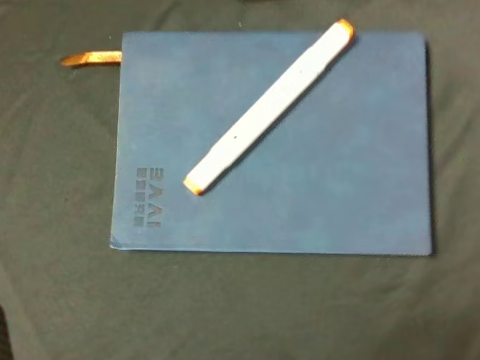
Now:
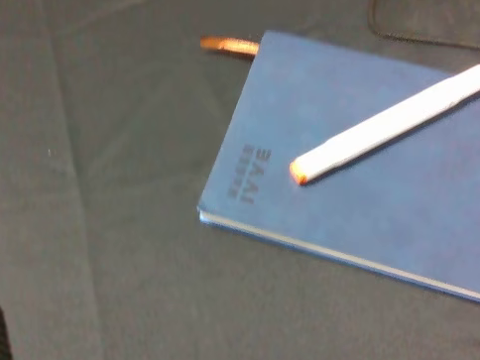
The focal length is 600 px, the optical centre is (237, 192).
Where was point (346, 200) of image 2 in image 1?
[244, 198]
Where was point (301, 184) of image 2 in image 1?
[200, 194]
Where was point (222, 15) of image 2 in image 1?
[76, 19]
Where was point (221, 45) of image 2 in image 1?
[83, 59]
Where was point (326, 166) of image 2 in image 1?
[217, 172]
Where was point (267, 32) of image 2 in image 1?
[125, 35]
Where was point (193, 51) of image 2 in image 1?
[59, 69]
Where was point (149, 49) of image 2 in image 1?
[13, 79]
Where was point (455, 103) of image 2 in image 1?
[322, 70]
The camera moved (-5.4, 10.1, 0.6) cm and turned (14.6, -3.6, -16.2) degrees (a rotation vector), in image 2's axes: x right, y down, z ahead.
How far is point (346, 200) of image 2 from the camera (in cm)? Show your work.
Same point in image 1: (244, 198)
Lens distortion: small
Corrected for the turn = (244, 198) rotated by (-14.6, 3.6, 16.2) degrees = (258, 360)
Disparity in y = 360 - 200 = 160 px
Pixels from centre = 360 - 192 = 168 px
Depth = (focal length * move down - pixels from centre * move ahead) / disparity = (600 * 10.1 - 168 * 0.6) / 160 = (6060 - 100.8) / 160 = 5959.2 / 160 = 37.2 cm
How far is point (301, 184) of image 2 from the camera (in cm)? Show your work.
Same point in image 1: (200, 194)
Lens distortion: small
Corrected for the turn = (200, 194) rotated by (-14.6, 3.6, 16.2) degrees = (216, 343)
Disparity in y = 343 - 184 = 159 px
Pixels from centre = 343 - 192 = 151 px
Depth = (focal length * move down - pixels from centre * move ahead) / disparity = (600 * 10.1 - 151 * 0.6) / 159 = (6060 - 90.6) / 159 = 5969.4 / 159 = 37.5 cm
